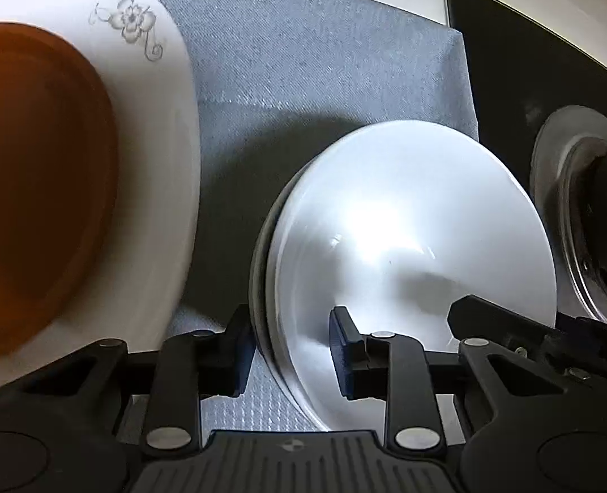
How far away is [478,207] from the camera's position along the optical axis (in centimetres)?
15.5

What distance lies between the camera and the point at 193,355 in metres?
0.095

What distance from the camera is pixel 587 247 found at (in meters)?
0.236

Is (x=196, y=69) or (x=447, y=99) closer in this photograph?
(x=196, y=69)

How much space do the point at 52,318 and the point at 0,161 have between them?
0.071m

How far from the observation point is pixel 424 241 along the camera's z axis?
16.9cm

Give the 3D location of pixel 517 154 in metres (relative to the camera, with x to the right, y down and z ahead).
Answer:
(0.136, -0.056, 0.242)

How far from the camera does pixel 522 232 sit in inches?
5.90

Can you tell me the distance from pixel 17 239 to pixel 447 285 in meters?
0.177

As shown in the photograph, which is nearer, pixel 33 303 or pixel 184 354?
pixel 184 354

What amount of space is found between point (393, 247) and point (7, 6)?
0.673 ft

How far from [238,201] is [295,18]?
0.107 m

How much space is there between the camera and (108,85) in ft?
0.498

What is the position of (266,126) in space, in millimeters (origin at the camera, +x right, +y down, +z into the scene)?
(-17, -55, 192)

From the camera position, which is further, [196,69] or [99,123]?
[196,69]

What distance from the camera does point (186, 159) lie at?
0.480 ft

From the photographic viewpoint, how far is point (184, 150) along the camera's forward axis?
0.147 m
